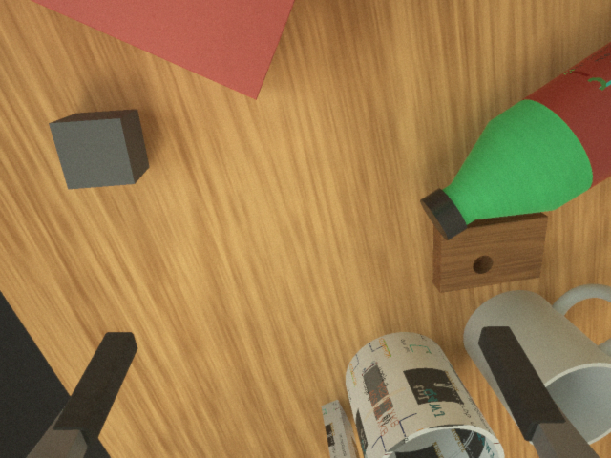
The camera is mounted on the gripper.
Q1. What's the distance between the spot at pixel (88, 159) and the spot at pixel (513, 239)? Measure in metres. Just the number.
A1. 0.270

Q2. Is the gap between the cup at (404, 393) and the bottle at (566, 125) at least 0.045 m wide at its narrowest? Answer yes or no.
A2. Yes.

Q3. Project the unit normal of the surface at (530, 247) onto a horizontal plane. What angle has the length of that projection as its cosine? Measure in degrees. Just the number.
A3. 90

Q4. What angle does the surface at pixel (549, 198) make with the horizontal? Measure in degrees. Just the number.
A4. 34

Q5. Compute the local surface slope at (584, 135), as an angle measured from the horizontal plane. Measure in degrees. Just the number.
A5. 23

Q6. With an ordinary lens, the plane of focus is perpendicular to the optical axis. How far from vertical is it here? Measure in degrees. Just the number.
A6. 66

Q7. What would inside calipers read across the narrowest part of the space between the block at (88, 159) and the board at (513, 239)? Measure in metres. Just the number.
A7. 0.193

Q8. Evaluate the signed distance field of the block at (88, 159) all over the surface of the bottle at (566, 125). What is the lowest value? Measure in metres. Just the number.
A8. 0.165

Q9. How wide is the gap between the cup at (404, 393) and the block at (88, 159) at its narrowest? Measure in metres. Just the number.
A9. 0.206

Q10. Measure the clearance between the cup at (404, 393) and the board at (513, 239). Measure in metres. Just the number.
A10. 0.046

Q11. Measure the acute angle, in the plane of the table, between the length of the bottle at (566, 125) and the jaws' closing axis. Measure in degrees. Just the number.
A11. 33

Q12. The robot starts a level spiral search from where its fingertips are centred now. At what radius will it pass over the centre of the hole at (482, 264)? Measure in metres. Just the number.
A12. 0.152

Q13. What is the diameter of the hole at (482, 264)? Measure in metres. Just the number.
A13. 0.015

